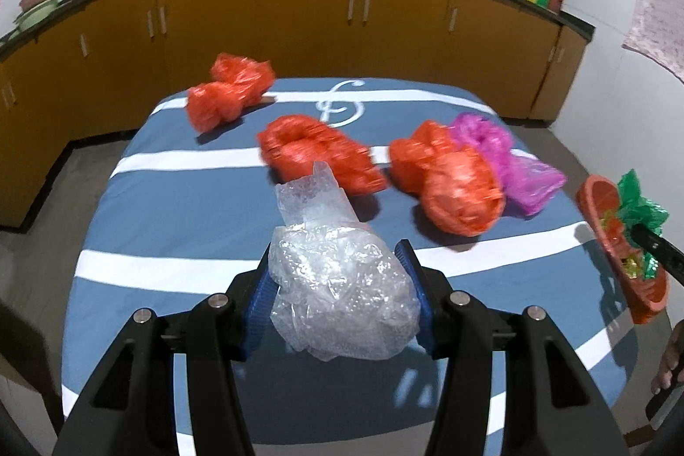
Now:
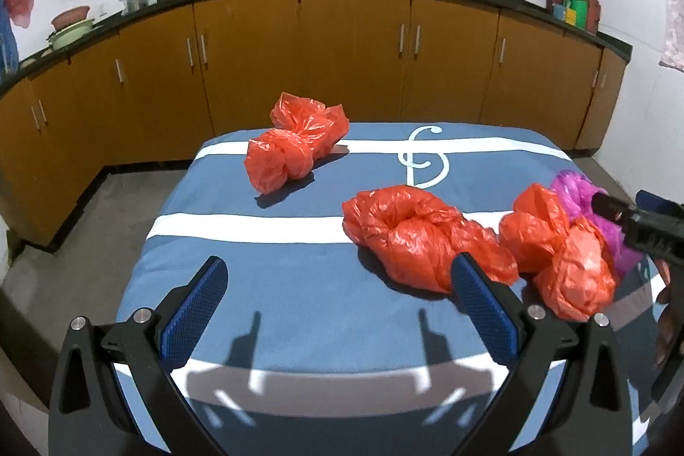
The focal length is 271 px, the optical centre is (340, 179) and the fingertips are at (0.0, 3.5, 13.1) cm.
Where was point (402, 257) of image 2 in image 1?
[290, 166]
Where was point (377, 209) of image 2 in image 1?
[273, 130]
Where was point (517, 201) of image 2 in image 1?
[413, 136]
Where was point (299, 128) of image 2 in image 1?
[232, 81]
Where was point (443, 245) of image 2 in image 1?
[324, 157]
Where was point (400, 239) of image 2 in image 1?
[288, 151]
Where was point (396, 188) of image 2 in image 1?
[291, 116]
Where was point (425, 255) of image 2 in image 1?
[308, 163]
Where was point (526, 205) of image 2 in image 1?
[419, 137]
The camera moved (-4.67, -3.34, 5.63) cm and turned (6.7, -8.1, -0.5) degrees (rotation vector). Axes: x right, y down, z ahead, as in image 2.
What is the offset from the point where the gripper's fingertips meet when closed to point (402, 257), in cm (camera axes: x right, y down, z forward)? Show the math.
Match in image 1: (290, 166)
Lens distortion: small
With the camera's turn undone = (290, 166) rotated by (-6.7, 8.1, 0.5) degrees = (329, 197)
Disparity in x = 329 − 402 = -73 px
Pixels from centre = 329 − 340 = -11 px
Depth = (focal length × move right − pixels from centre × move ahead) ÷ disparity = (271 × (-4.67) − (-11) × 5.63) ÷ (-73) = (-1265.57 − (-61.93)) ÷ (-73) = -1203.64 ÷ (-73) = 16.5 cm
Right of the camera ≈ 4.0 cm
Down from the camera ≈ 5.0 cm
Offset = (right, down, depth) − fingertips = (4.0, 5.0, 16.5) − (0.0, 3.5, 13.1) = (4.0, 1.5, 3.4) cm
Would closing now pinch that exact spot? no
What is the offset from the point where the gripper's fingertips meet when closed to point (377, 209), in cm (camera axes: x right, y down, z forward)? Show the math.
Match in image 1: (273, 130)
Lens distortion: small
With the camera's turn undone = (273, 130) rotated by (-6.7, 8.1, 0.5) degrees = (313, 163)
Disparity in x = 313 − 377 = -64 px
Pixels from centre = 313 − 340 = -27 px
Depth = (focal length × move right − pixels from centre × move ahead) ÷ disparity = (271 × (-4.67) − (-27) × 5.63) ÷ (-64) = (-1265.57 − (-152.01)) ÷ (-64) = -1113.56 ÷ (-64) = 17.4 cm
Right of the camera = (x − centre x) × depth ÷ focal length = (377 − 340) × 17.4 ÷ 271 = 2.4 cm
Down from the camera = (y − centre y) × depth ÷ focal length = (209 − 179) × 17.4 ÷ 271 = 1.9 cm
Offset = (right, down, depth) − fingertips = (2.4, 1.9, 17.4) − (0.0, 3.5, 13.1) = (2.4, -1.6, 4.3) cm
Would closing now pinch that exact spot? no
